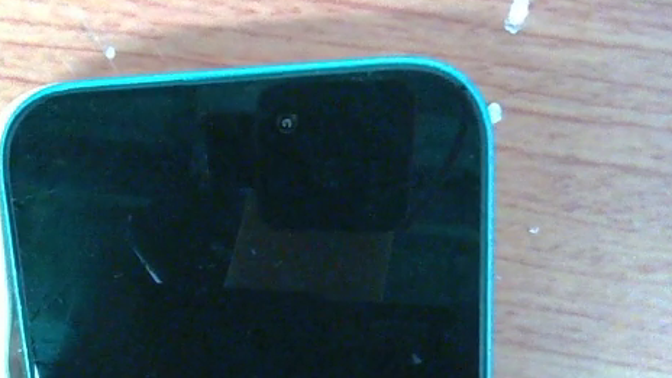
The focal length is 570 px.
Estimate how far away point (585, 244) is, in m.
0.100
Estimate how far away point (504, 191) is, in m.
0.100
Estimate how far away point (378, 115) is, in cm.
9.1
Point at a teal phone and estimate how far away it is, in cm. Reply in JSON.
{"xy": [251, 248], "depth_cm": 9.5}
